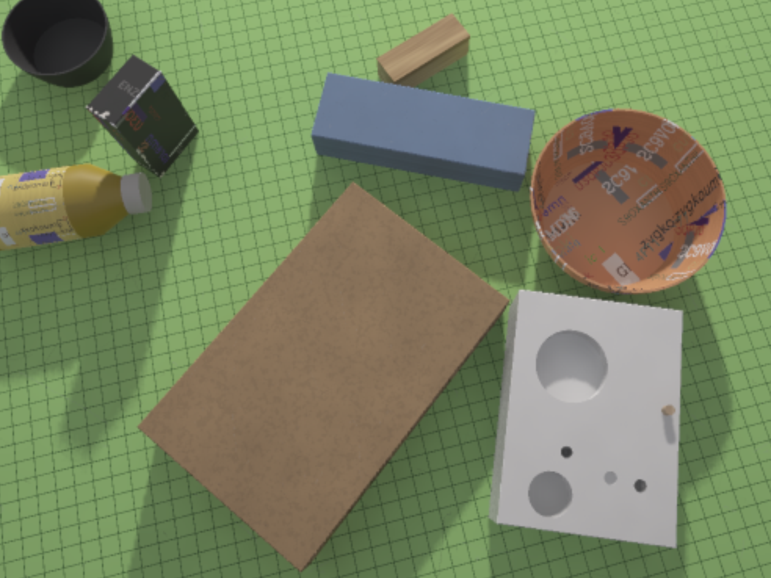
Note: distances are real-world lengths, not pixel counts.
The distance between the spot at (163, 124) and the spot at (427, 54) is 21 cm.
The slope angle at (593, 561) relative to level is 0°.
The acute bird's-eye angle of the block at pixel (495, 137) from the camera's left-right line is 12°.
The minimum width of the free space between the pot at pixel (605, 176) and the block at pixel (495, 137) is 1 cm.
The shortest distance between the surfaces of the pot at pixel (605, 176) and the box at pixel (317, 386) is 4 cm.
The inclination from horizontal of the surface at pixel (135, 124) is 90°.
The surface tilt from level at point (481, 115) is 0°.
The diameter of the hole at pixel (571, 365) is 5 cm.
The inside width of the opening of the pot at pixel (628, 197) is 14 cm.
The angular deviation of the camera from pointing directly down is 13°.
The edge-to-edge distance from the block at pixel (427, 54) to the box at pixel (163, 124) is 15 cm.
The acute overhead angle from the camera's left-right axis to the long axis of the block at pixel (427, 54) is 34°.
